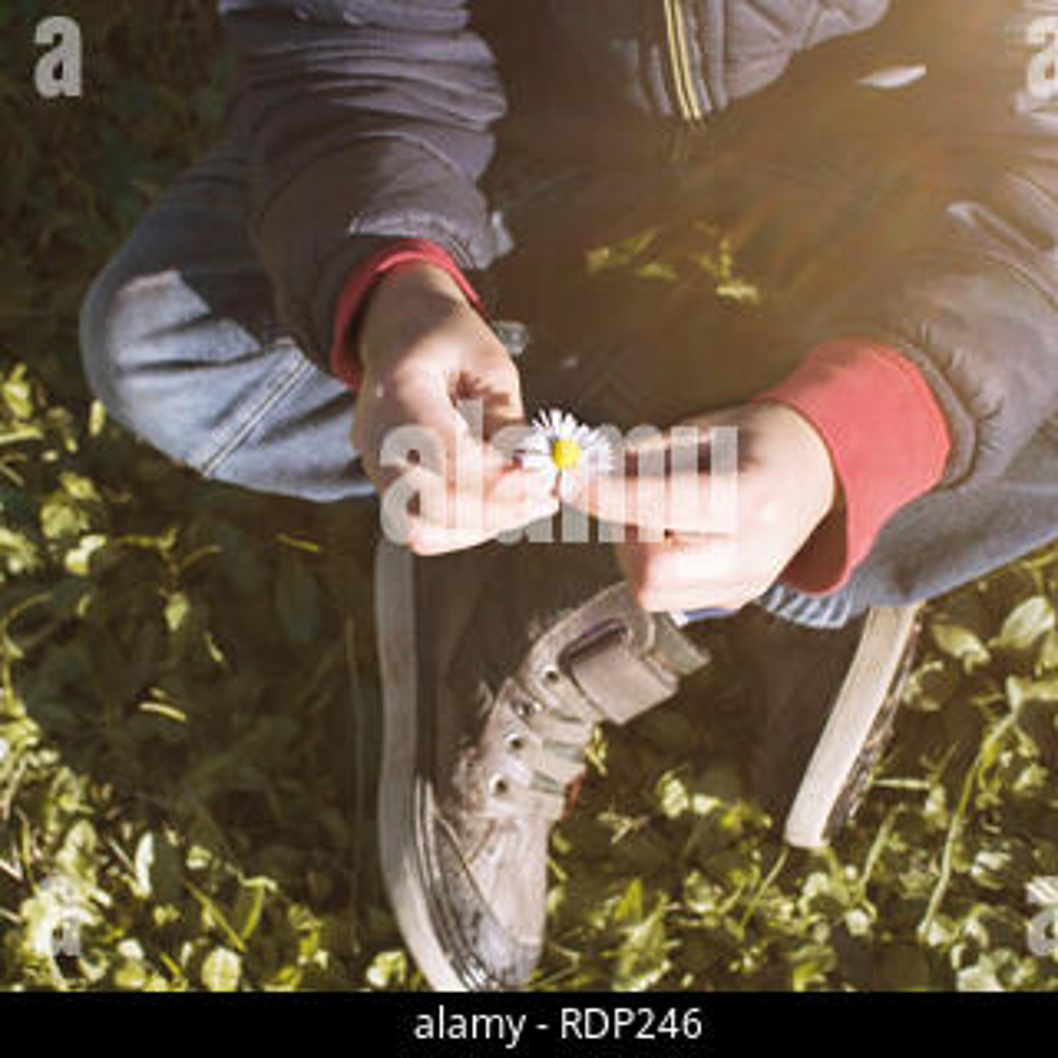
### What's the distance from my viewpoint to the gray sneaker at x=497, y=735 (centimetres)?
77.9 centimeters

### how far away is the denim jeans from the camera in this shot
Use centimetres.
74.9 centimeters

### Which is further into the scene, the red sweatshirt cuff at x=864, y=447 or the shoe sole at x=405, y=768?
the shoe sole

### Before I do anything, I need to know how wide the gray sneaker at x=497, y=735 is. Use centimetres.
8.0 centimeters

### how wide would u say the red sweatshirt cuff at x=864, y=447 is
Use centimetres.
7.8 centimeters

